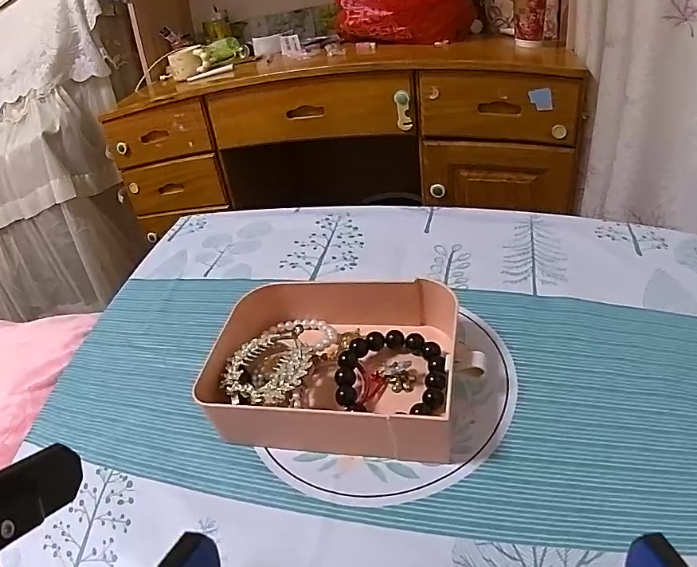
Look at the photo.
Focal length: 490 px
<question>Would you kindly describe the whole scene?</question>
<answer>An open container holding bracelets and other jewelry sits on a table covered with a patterned cloth. Behind it is a piece of wooden furniture with assorted items on top, and pale fabric hangs at both sides. Dark parts, probably of the gripper, show along the lower edge of the photo.</answer>
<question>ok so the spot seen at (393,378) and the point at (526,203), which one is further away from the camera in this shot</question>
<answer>The point at (526,203) is farther.</answer>
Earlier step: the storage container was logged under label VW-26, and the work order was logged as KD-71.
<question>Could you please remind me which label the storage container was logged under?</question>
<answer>VW-26</answer>
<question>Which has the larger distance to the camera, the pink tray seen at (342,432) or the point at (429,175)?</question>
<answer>The point at (429,175) is further away.</answer>
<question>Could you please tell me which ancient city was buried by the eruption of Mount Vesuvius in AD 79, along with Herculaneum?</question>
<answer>Pompeii</answer>
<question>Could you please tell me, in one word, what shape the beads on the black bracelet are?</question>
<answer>Round</answer>
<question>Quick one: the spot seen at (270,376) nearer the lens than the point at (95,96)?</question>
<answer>Yes</answer>
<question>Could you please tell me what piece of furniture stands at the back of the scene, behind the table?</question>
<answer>A wooden desk with drawers</answer>
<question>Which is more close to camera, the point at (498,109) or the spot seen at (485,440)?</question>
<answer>The spot seen at (485,440) is nearer.</answer>
